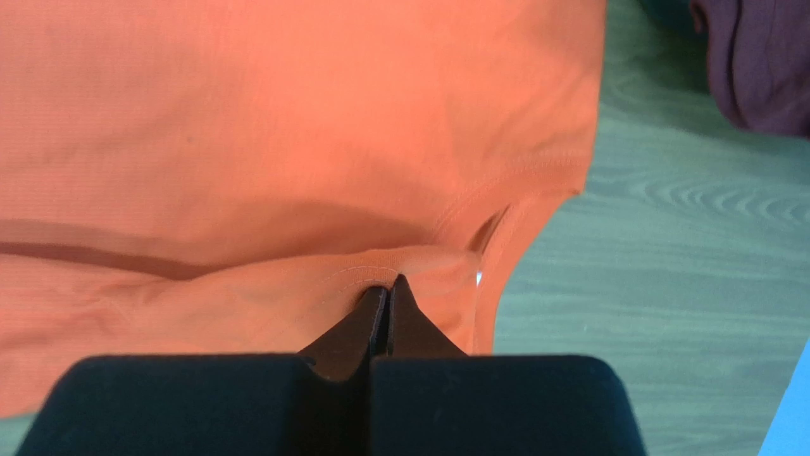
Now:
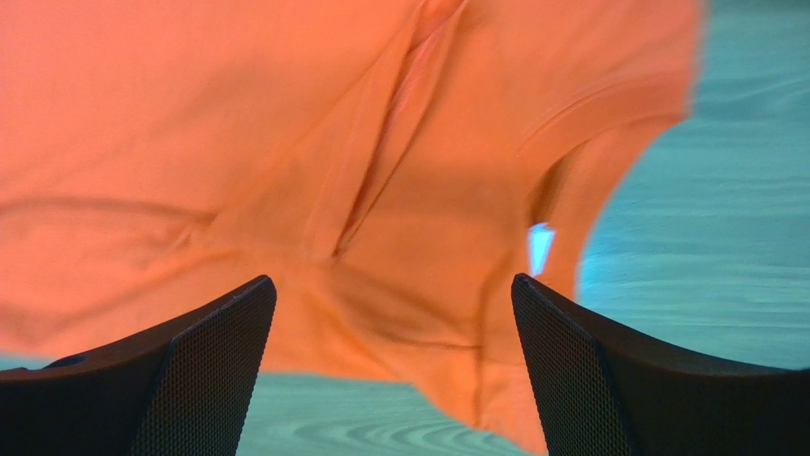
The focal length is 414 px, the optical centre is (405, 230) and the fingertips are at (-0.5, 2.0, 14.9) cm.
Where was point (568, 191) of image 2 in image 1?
[496, 243]
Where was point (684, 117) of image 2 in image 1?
[580, 191]
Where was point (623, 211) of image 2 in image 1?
[534, 260]
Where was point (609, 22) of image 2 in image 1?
[539, 112]
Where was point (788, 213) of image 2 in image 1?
[638, 267]
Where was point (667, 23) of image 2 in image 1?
[577, 120]
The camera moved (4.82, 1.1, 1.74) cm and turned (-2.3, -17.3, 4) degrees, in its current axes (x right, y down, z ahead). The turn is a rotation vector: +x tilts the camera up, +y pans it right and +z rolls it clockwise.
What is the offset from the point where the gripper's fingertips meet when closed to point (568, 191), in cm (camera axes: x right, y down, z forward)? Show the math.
Match in image 1: (496, 243)
Lens distortion: small
Without the rotation = (496, 243) rotated by (2.3, 17.3, -4) degrees = (641, 215)
Disparity in x = 641 - 568 = 73 px
Pixels from centre = 641 - 405 = 236 px
Depth = (focal length * move right - pixels from centre * move ahead) / disparity = (414 * 4.82 - 236 * 1.74) / 73 = (1995.48 - 410.64) / 73 = 1584.84 / 73 = 21.7 cm
Right of the camera = (x - centre x) * depth / focal length = (568 - 405) * 21.7 / 414 = 8.5 cm
Down from the camera = (y - centre y) * depth / focal length = (191 - 230) * 21.7 / 414 = -2.0 cm
From the fingertips = (right, down, depth) - fingertips = (8.5, -2.0, 21.7) - (-0.5, 2.0, 14.9) = (9.0, -4.0, 6.8) cm
Between the fingers? no
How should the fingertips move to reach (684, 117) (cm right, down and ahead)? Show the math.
Match in image 1: (580, 191)
Lens distortion: small
Without the rotation = (580, 191) rotated by (2.3, 17.3, -4) degrees = (752, 145)
Disparity in x = 752 - 684 = 68 px
Pixels from centre = 752 - 405 = 347 px
Depth = (focal length * move right - pixels from centre * move ahead) / disparity = (414 * 4.82 - 347 * 1.74) / 68 = (1995.48 - 603.78) / 68 = 1391.7 / 68 = 20.5 cm
Right of the camera = (x - centre x) * depth / focal length = (684 - 405) * 20.5 / 414 = 13.8 cm
Down from the camera = (y - centre y) * depth / focal length = (117 - 230) * 20.5 / 414 = -5.6 cm
From the fingertips = (right, down, depth) - fingertips = (13.8, -5.6, 20.5) - (-0.5, 2.0, 14.9) = (14.3, -7.6, 5.6) cm
Between the fingers? no
